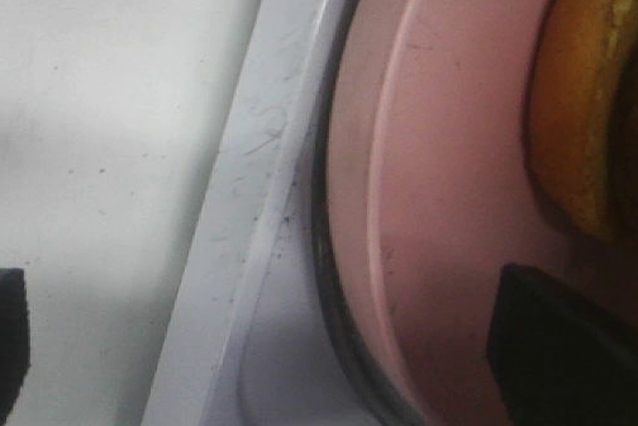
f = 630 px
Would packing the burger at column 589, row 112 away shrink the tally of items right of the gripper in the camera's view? yes
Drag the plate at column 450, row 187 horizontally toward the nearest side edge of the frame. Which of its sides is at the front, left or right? right
